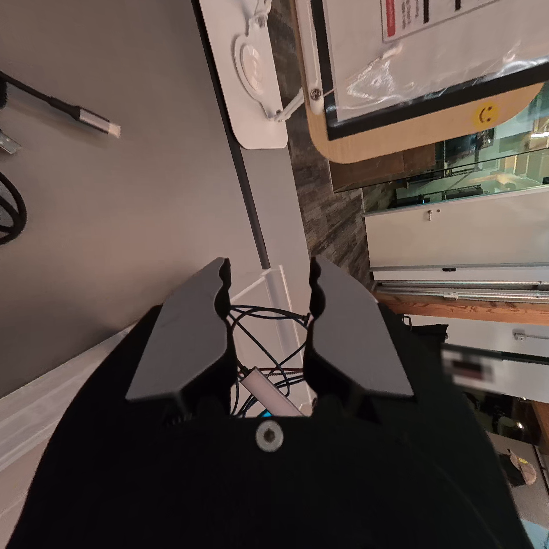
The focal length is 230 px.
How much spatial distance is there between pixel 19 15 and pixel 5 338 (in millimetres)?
234

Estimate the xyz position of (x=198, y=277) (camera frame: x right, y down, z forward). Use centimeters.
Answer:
(-3.5, 0.2, 10.8)

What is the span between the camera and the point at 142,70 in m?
0.239

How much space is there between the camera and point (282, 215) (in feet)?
1.513

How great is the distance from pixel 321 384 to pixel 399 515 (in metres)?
0.033

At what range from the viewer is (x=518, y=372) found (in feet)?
13.429

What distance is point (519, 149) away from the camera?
387.9 centimetres

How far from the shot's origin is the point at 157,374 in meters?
0.067

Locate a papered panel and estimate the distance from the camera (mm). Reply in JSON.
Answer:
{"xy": [417, 68], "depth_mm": 247}

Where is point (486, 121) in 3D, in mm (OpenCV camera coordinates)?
(229, -166, 255)

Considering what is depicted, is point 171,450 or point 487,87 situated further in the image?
point 487,87

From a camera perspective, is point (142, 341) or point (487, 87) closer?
point (142, 341)

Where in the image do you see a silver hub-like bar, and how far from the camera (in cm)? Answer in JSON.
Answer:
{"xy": [270, 395], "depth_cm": 23.5}

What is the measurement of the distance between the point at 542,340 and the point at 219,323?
225.96 inches

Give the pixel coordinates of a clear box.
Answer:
(274, 298)

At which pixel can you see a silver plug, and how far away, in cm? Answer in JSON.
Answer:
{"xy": [93, 121], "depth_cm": 18.9}

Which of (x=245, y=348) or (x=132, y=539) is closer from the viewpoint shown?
(x=132, y=539)

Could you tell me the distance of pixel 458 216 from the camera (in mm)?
3216

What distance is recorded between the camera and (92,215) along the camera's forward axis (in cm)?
20.6

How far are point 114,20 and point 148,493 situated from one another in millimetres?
353

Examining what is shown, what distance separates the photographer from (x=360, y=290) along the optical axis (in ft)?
0.331
